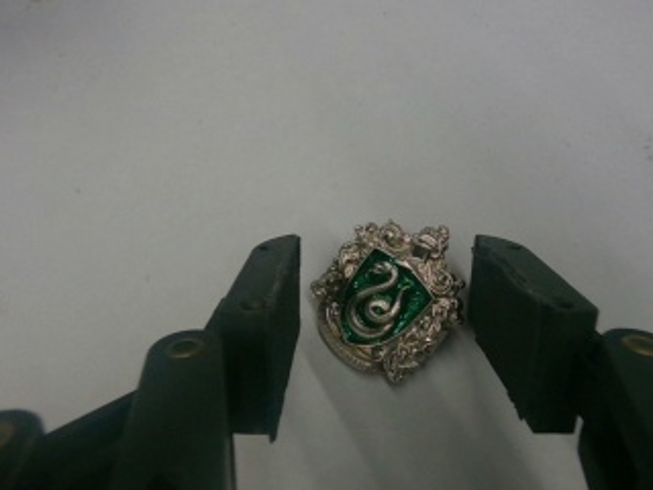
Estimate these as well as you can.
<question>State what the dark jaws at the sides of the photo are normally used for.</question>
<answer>Gripping and picking up objects.</answer>
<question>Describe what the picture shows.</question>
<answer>An ornate silver-coloured badge with a snake on a green shield lies on a plain pale surface between two dark gripper fingers.</answer>
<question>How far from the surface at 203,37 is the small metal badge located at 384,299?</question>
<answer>120 mm</answer>
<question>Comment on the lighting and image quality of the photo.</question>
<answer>The lighting is dim and the image is slightly soft and grainy.</answer>
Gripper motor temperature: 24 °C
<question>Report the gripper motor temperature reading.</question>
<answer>24 °C</answer>
